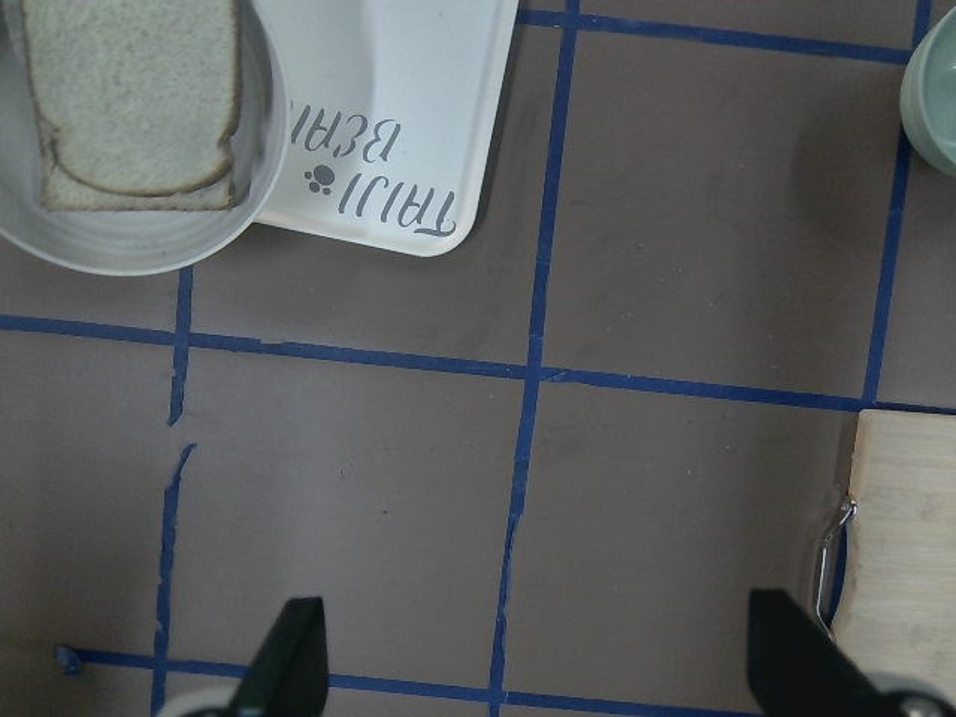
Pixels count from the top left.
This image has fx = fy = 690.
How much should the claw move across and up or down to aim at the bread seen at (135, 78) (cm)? Left by 21.0 centimetres, up by 19.6 centimetres.
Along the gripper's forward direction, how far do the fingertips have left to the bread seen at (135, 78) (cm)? 25.2 centimetres.
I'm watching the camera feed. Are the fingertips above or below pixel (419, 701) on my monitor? Above.
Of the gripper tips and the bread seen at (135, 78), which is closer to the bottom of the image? The gripper tips.
